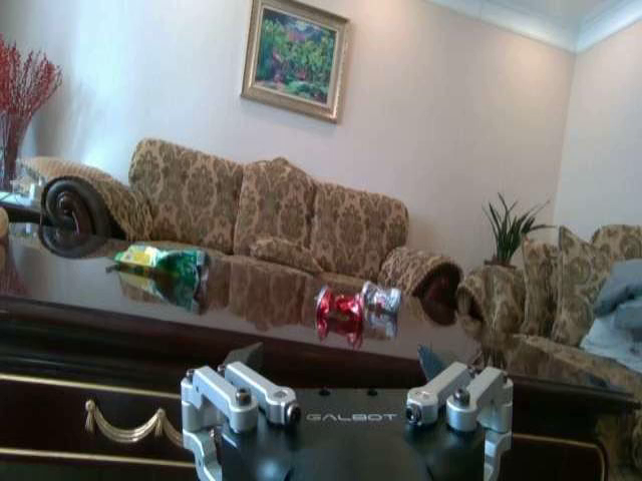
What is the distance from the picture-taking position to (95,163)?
2454 mm

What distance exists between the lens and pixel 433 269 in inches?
74.99

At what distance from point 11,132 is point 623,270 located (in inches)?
137.98

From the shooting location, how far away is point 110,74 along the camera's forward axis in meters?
2.452

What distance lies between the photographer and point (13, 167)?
2.195 m

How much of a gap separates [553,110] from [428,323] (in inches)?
120.11

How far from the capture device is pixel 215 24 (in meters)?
2.565

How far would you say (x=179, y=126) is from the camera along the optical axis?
2548mm

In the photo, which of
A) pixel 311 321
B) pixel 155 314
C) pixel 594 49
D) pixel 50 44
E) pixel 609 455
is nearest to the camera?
pixel 155 314

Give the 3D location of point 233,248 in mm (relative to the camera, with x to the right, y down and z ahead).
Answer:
(-647, 20, 2291)

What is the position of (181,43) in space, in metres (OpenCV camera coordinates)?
(-1.125, -1.175, 2.527)

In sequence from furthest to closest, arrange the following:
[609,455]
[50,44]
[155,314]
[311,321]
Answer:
[50,44], [609,455], [311,321], [155,314]

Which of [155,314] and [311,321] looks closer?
[155,314]

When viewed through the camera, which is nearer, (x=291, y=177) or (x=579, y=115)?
(x=291, y=177)

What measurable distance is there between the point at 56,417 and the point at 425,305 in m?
1.149

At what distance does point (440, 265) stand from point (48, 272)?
5.723ft

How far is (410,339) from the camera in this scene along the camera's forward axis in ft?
2.502

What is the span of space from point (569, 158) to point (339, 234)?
2325 millimetres

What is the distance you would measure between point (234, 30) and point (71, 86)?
124.6 centimetres

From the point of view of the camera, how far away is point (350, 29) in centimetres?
274.0

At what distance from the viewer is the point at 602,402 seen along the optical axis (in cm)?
70.3

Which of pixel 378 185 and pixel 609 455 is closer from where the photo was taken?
pixel 609 455

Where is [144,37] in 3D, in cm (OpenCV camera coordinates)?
(-138.4, -119.0, 248.3)
